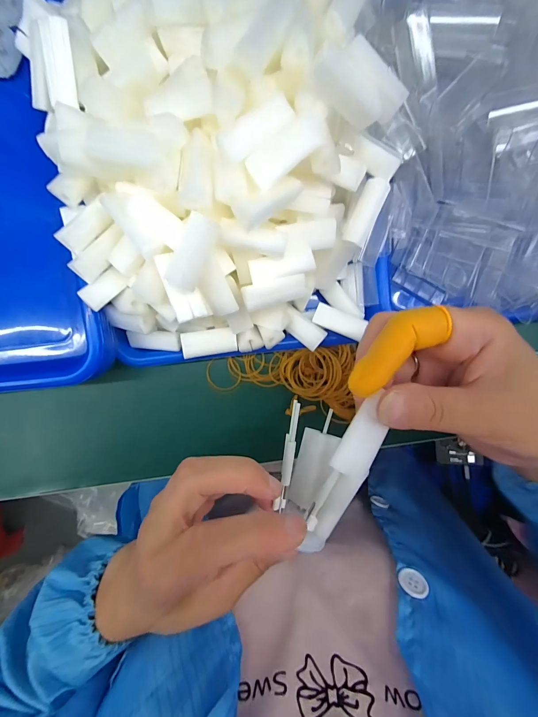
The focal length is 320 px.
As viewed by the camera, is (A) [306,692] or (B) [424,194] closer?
(A) [306,692]

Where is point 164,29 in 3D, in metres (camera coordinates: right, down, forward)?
(-0.067, -0.211, 0.208)

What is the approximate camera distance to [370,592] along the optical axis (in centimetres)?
23.2

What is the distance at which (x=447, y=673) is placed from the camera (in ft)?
0.602

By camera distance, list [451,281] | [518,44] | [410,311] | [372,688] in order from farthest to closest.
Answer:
[451,281], [518,44], [372,688], [410,311]

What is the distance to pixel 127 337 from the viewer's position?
0.279m

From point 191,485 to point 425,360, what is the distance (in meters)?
0.141

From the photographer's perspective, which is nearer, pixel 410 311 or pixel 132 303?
pixel 410 311

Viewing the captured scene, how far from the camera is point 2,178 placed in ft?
1.106

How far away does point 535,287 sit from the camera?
269 mm

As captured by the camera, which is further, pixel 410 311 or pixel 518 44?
pixel 518 44

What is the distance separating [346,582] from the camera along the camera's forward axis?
9.43 inches

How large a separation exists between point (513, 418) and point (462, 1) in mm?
281

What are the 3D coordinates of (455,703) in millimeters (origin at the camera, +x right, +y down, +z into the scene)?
(98, 182, 170)

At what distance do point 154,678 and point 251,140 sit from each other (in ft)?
1.024

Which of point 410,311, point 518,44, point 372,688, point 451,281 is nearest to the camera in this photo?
point 410,311

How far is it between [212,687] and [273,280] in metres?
0.247

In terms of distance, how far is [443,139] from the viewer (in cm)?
23.3

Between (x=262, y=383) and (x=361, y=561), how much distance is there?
16.7 cm

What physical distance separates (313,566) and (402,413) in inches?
6.90

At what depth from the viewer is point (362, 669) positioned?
191mm

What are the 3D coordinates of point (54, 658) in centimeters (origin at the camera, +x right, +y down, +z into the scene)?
(-13.5, 18.9, 20.4)

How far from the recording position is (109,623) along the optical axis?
0.205 m
